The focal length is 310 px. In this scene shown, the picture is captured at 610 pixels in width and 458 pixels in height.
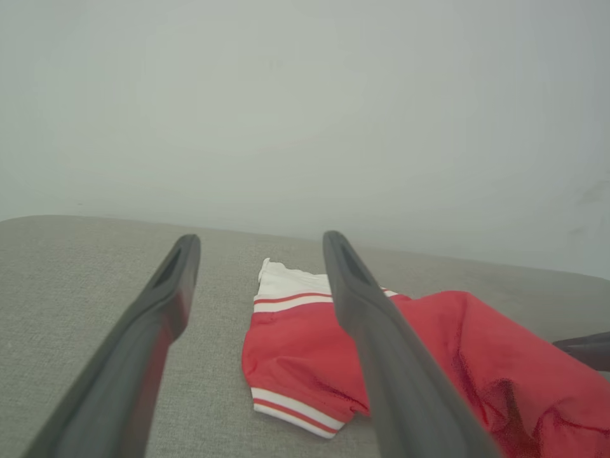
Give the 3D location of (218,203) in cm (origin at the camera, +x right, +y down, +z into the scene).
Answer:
(-18.3, -5.3, 64.0)

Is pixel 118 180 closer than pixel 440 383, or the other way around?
pixel 440 383

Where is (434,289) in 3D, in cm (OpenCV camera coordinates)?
(16.7, 7.8, 42.0)

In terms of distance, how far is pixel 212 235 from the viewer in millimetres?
462

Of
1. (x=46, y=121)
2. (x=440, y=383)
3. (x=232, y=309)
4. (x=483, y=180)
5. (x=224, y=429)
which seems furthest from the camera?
(x=483, y=180)

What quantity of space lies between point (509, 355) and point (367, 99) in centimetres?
48.8

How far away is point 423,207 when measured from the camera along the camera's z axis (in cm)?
69.4

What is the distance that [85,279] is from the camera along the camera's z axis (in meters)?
0.315

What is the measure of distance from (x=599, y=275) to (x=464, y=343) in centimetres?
86.6

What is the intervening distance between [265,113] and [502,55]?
44.5cm

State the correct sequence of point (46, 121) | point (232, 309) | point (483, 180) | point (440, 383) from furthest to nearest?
point (483, 180), point (46, 121), point (232, 309), point (440, 383)

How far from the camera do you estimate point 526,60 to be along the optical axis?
1.920 ft

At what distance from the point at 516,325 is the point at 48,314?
397mm

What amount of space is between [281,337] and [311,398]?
53 mm

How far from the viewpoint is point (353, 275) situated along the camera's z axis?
8.5cm

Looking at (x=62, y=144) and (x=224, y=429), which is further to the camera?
(x=62, y=144)

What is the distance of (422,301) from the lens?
0.300 meters

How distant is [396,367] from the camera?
0.063 metres

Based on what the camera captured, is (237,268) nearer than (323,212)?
Yes

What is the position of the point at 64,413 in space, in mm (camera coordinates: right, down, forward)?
(-42, 32, 50)

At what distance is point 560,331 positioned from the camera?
39.0cm

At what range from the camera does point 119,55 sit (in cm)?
50.0

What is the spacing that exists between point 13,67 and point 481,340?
0.788 metres
